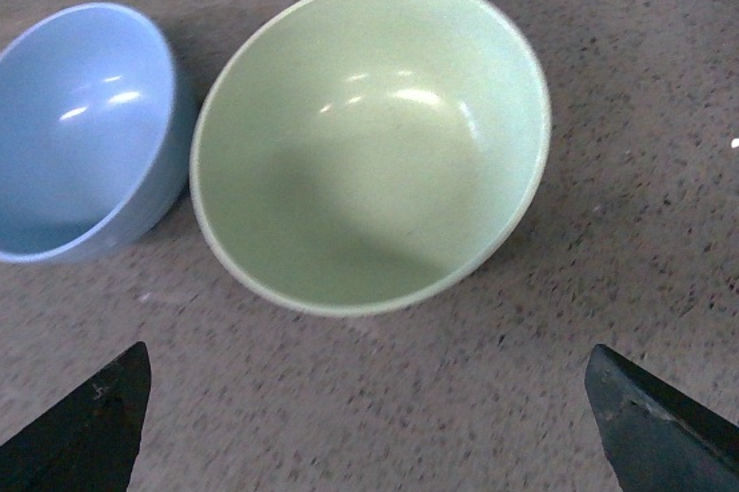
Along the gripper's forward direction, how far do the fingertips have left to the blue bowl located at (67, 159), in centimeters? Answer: 20
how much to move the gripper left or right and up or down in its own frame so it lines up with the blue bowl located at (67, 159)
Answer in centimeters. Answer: left by 15, then down by 4
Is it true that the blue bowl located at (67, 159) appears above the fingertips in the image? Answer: yes
